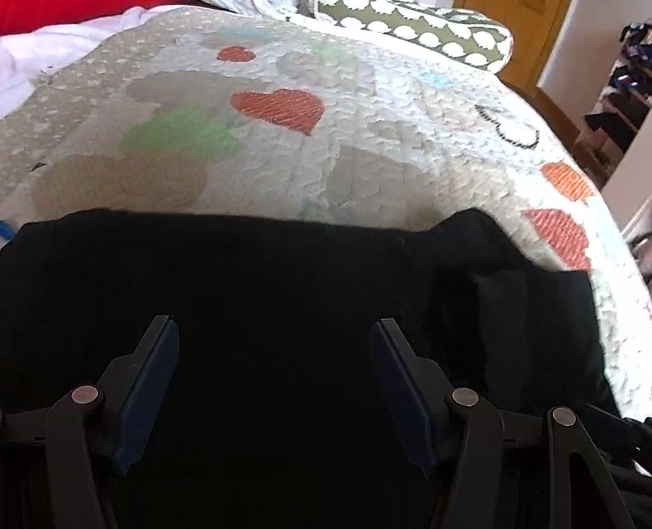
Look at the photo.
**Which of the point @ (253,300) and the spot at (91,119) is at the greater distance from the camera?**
Of the point @ (253,300) and the spot at (91,119), the one sitting further away is the spot at (91,119).

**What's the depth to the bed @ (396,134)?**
The range from the camera to the bed @ (396,134) is 34.8 cm.

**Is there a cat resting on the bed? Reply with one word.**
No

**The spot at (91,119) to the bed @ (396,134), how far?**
In the real scene, the spot at (91,119) and the bed @ (396,134) are separated by 29.5 cm, point to point.

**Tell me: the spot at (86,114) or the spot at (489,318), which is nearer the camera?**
Out of the spot at (86,114) and the spot at (489,318), closest to the camera is the spot at (489,318).

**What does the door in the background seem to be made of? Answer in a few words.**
Brown wood

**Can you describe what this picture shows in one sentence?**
A piece of black fabric lies across a bed with a light, heart-patterned quilted cover, with dark gripper jaws in the foreground and a patterned pillow at the far side.

